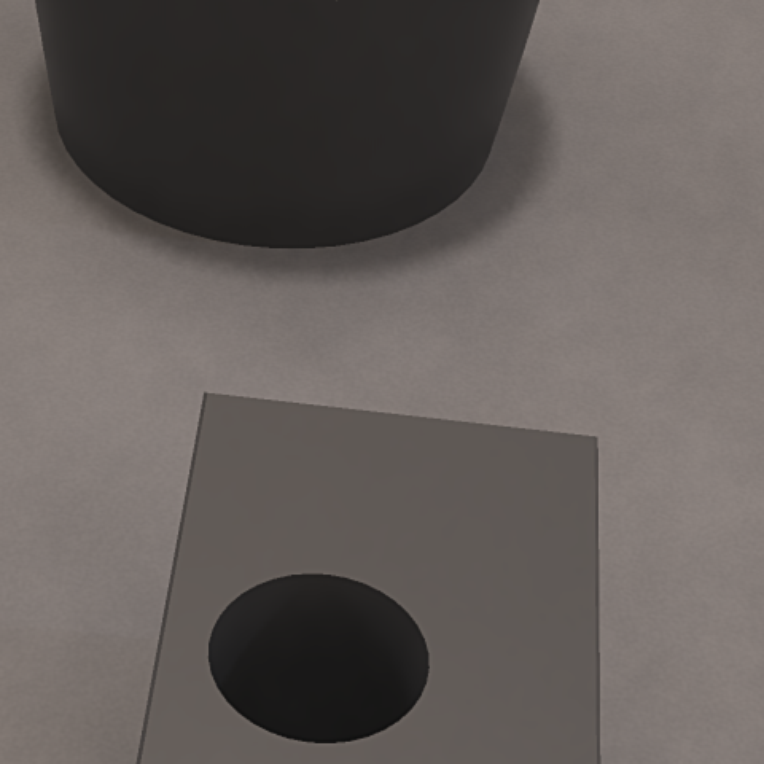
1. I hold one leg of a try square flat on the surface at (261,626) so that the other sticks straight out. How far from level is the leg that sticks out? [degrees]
0°
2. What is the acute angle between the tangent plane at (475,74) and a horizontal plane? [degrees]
83°
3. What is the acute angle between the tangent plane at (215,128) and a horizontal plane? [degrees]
83°
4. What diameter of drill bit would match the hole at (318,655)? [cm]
2.5 cm
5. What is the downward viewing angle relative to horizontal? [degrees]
42°
